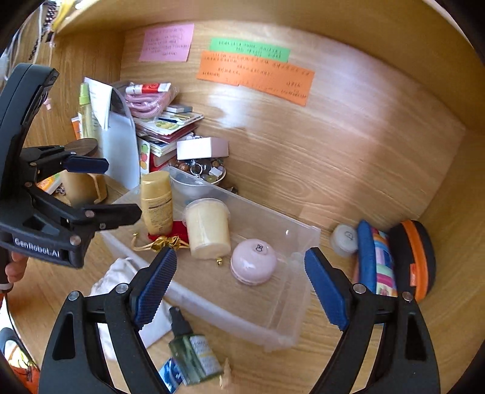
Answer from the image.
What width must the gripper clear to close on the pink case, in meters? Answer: 0.06m.
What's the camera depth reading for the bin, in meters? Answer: 0.25m.
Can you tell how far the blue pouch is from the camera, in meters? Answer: 0.22m.
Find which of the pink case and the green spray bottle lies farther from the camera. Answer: The pink case.
